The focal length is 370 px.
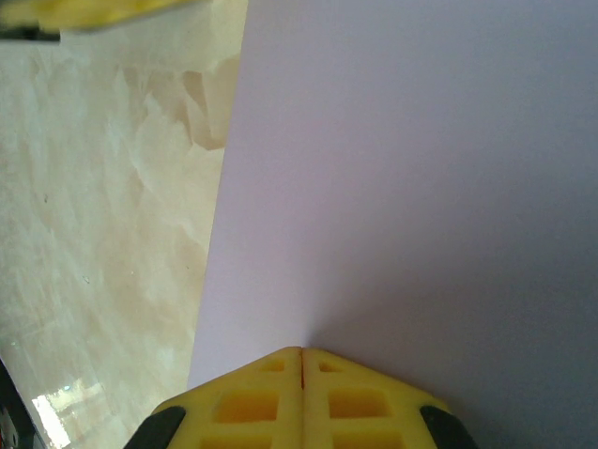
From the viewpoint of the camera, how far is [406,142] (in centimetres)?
7.0

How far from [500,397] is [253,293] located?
6.3 cm

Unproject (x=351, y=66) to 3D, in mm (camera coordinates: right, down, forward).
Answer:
(11, -32, 76)

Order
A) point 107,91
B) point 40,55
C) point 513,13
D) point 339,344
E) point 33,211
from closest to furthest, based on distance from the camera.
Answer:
point 513,13, point 339,344, point 107,91, point 40,55, point 33,211

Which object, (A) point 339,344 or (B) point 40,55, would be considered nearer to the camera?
(A) point 339,344

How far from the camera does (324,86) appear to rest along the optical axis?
0.264 feet

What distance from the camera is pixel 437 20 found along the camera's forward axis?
6.4 cm

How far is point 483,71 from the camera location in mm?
61

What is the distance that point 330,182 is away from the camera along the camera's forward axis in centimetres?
8.2

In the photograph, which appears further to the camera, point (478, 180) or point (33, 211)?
point (33, 211)

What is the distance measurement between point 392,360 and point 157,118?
103 millimetres

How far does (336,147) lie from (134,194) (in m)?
0.09

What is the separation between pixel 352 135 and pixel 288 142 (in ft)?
0.06

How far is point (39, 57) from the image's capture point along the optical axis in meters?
0.18

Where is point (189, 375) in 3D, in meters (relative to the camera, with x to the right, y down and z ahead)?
(-0.039, 0.054, 0.131)

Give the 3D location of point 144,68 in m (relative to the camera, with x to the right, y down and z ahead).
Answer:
(-0.052, -0.052, 0.123)

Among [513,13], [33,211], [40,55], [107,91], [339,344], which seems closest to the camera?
[513,13]

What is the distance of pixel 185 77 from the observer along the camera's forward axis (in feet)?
0.36

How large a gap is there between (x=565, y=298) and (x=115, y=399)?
19.1 cm

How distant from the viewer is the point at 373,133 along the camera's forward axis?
2.94 inches

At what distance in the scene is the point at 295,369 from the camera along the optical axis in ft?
0.25

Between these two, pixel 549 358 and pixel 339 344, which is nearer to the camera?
pixel 549 358

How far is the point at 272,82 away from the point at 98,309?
14.5 cm
